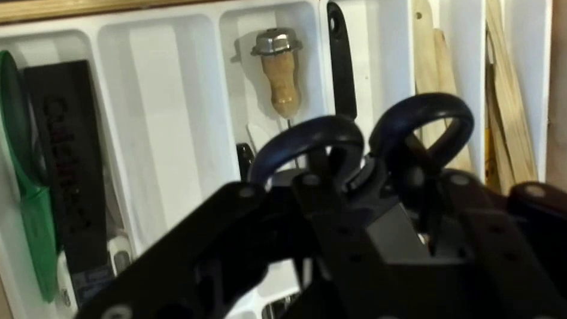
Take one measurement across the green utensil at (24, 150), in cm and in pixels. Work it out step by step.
True size ≈ 20.8 cm
Opposite edges: (4, 50), (54, 295)
Apparent size = √((54 − 4)² + (295 − 50)²) = 250 px
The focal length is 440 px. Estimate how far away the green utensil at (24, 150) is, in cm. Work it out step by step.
Distance = focal length × true size ÷ apparent size = 440 × 20.8 ÷ 250 = 36.6 cm
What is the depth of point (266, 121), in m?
0.43
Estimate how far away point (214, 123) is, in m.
0.39
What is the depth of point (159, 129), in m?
0.39
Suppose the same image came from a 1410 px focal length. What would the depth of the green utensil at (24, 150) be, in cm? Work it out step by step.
Distance = focal length × true size ÷ apparent size = 1410 × 20.8 ÷ 250 = 117.3 cm
